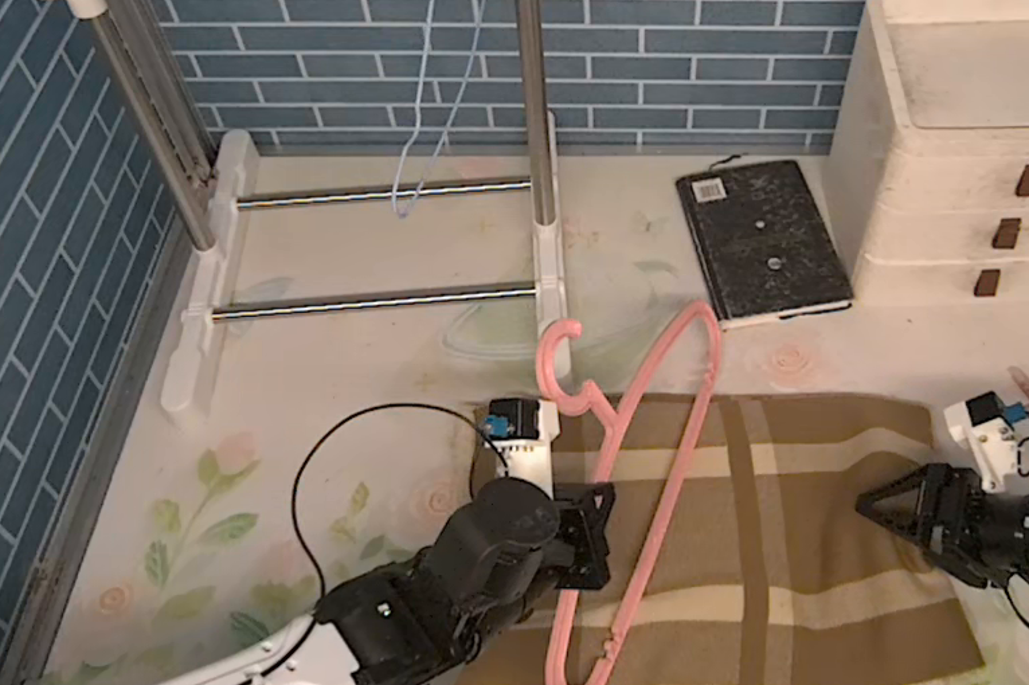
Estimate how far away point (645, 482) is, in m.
0.917
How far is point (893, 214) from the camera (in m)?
0.977
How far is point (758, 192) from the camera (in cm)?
116.7
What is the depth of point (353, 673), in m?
0.565
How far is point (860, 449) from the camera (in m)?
0.928
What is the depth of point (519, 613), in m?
0.680
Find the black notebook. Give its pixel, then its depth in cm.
(766, 247), 111.2 cm
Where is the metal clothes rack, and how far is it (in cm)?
(215, 192), 114.2 cm
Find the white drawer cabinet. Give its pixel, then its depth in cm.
(988, 141), 90.7 cm
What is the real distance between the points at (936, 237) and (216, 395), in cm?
75.5
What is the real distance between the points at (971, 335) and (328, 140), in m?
0.805
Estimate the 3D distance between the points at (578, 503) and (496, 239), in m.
0.474
